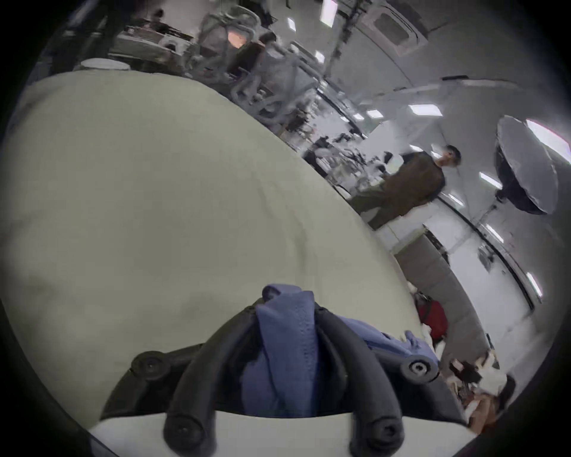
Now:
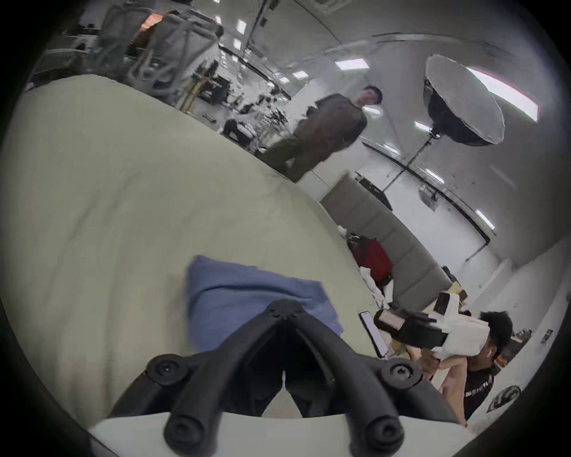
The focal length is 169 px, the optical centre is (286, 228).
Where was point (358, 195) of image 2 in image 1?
[430, 256]
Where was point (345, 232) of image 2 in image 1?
[414, 290]
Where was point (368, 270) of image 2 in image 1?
[429, 328]
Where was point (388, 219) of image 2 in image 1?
[452, 283]
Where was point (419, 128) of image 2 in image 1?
[483, 180]
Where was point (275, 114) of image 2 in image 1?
[355, 156]
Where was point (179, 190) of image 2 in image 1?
[337, 252]
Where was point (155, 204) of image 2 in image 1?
[333, 267]
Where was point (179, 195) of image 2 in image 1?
[339, 257]
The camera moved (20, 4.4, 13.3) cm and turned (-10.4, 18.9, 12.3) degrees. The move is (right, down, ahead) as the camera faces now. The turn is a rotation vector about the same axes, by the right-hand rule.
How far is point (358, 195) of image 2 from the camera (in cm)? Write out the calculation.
In image 1: (430, 256)
Lens distortion: too large to triangulate
Depth: about 116.7 cm
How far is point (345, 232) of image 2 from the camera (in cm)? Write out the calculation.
In image 1: (414, 290)
Lens distortion: too large to triangulate
Depth: about 105.3 cm
